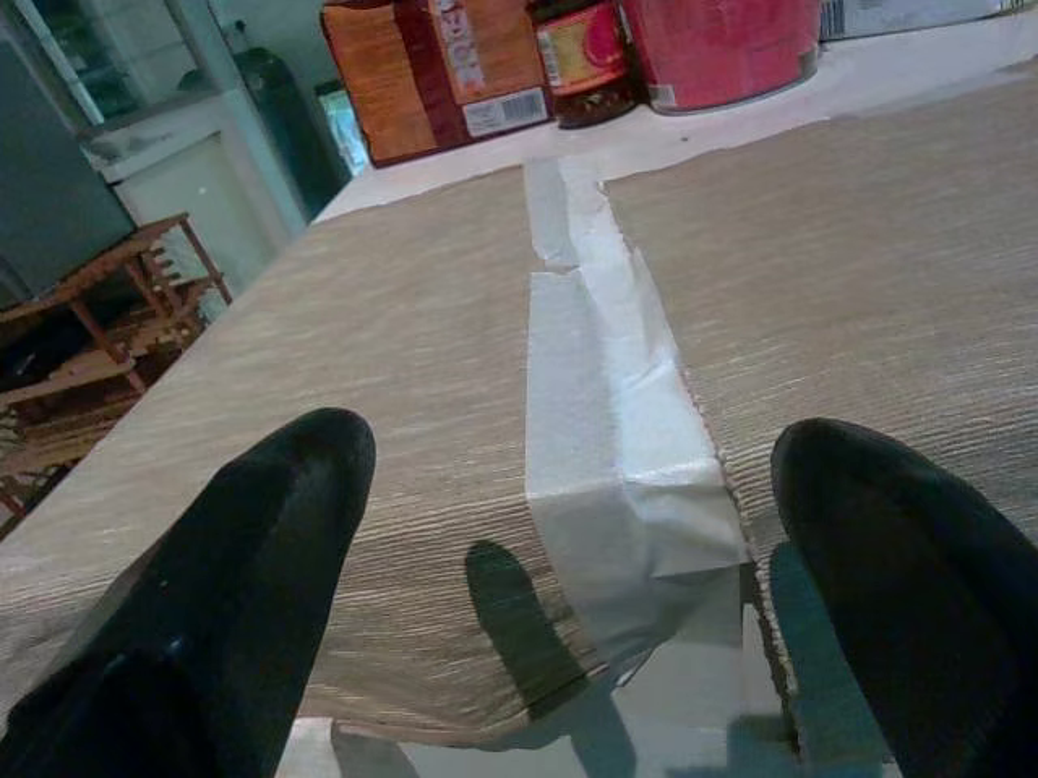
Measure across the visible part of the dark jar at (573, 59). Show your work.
Physical size ≈ 5.4 cm
Edge pixels: (546, 67), (623, 46)
Size in the image = √((623 − 546)² + (67 − 46)²) = 80 px
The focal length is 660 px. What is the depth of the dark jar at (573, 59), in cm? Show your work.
Depth = focal length × physical size ÷ size in the image = 660 × 5.4 ÷ 80 = 44.6 cm
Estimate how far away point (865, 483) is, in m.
0.078
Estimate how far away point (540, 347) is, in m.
0.208
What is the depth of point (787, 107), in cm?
36.2
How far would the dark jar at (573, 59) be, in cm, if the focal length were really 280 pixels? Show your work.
Depth = focal length × physical size ÷ size in the image = 280 × 5.4 ÷ 80 = 18.9 cm
